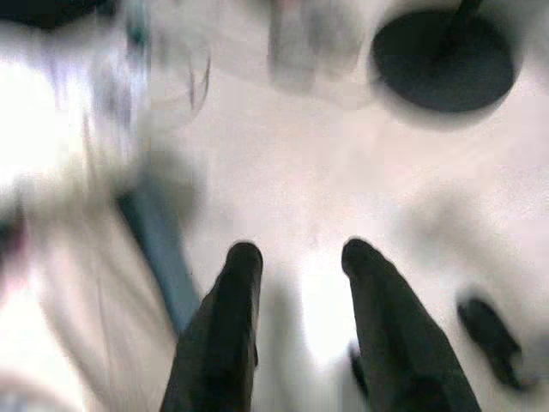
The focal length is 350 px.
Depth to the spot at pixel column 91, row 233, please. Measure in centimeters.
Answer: ~36 centimeters
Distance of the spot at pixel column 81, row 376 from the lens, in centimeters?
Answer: ~26 centimeters
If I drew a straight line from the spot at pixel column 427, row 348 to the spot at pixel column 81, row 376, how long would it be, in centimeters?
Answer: ~28 centimeters
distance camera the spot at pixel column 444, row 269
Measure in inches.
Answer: ~28 inches
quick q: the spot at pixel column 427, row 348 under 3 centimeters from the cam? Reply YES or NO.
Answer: NO
